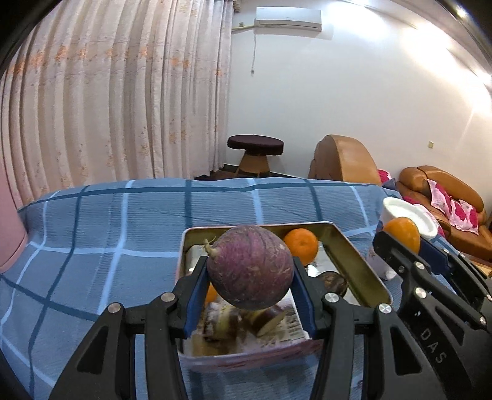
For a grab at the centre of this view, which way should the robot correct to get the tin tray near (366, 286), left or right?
Right
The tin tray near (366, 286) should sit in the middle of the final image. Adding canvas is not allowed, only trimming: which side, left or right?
Left
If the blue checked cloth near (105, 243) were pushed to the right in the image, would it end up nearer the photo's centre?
Yes
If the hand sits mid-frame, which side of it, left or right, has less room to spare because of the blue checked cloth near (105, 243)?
Left
